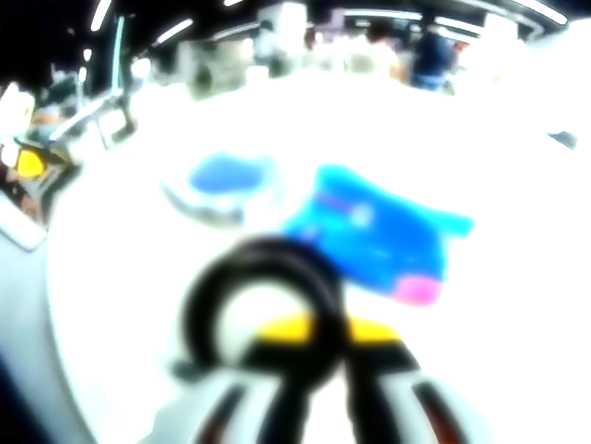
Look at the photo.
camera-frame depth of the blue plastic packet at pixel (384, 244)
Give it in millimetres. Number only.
153
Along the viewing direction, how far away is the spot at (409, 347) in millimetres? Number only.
109
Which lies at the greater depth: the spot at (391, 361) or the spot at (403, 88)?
spot at (403, 88)
